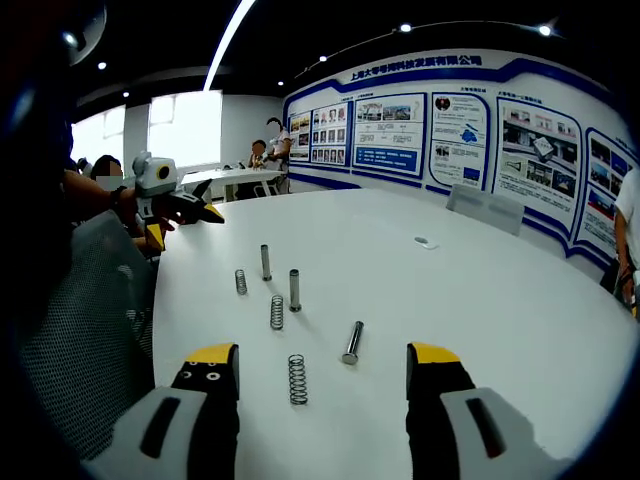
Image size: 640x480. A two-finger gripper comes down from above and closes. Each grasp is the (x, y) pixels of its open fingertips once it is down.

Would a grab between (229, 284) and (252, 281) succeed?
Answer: Yes

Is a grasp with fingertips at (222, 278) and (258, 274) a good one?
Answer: No

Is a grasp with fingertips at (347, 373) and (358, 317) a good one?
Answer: Yes

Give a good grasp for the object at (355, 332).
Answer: [[340, 339], [368, 344]]

